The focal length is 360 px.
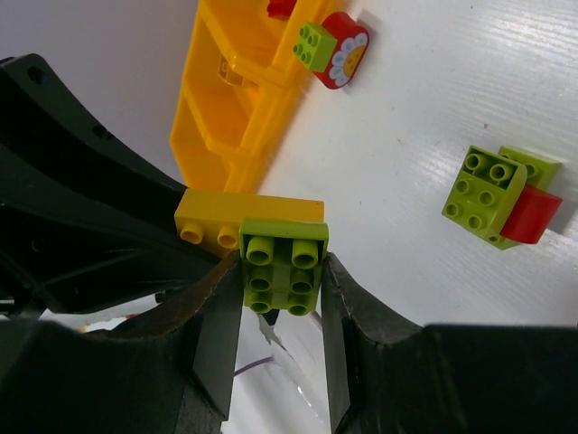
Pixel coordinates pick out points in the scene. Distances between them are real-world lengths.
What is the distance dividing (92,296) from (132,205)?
0.046 meters

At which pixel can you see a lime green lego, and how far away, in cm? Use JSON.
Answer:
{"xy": [283, 267], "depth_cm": 14.1}

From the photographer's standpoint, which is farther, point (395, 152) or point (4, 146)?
point (395, 152)

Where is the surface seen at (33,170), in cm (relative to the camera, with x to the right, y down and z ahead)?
(-9.9, -1.7, 13.3)

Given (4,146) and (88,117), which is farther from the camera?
(88,117)

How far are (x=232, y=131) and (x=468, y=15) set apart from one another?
32.0cm

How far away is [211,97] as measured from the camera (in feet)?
1.711

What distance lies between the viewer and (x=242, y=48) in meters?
0.403

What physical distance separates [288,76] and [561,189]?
0.282 m

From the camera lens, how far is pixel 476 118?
26.1 centimetres

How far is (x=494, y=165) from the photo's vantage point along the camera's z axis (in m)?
0.197

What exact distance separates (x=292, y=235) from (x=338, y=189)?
0.885 ft

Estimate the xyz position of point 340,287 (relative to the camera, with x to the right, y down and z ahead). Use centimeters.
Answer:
(1.3, 2.1, 10.1)

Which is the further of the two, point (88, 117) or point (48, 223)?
point (88, 117)

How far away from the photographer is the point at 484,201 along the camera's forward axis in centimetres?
20.6

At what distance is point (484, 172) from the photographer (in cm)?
20.9

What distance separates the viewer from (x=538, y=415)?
0.029 metres

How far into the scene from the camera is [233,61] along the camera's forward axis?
39.5cm
